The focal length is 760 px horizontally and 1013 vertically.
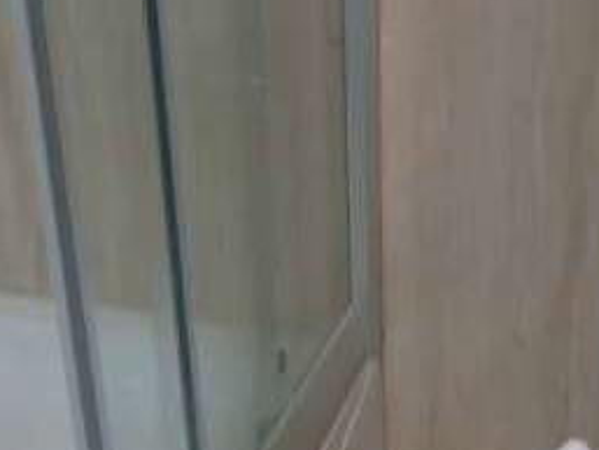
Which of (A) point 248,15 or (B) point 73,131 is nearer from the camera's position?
(B) point 73,131

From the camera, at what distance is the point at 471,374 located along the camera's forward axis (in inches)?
31.22

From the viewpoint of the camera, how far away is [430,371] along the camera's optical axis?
808 mm

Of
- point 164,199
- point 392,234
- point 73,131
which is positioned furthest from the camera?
point 392,234

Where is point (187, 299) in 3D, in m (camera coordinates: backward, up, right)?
(-0.590, -0.043, -0.080)

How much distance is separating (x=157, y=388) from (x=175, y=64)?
0.166 m

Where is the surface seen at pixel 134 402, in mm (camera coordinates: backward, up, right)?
(-521, -88, -105)

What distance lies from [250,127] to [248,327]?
13.0 cm

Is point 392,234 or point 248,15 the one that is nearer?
point 248,15

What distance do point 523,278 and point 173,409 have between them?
0.385 meters

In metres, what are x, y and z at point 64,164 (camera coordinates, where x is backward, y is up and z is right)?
(-0.444, 0.022, -0.121)

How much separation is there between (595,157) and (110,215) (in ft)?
1.567

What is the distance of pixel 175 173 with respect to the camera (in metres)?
0.565

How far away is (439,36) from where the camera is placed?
767 millimetres

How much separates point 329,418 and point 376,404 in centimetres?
5.5

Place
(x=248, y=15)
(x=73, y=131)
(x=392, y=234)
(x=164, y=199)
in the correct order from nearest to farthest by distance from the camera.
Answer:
1. (x=73, y=131)
2. (x=164, y=199)
3. (x=248, y=15)
4. (x=392, y=234)

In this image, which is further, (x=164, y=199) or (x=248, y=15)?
(x=248, y=15)

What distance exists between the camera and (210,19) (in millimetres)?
602

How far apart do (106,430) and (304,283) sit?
13.08 inches

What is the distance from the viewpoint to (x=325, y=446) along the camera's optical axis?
0.801 metres

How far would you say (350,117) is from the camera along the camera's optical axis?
80.8 cm

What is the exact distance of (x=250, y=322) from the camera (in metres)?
0.696

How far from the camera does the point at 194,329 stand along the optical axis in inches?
23.70
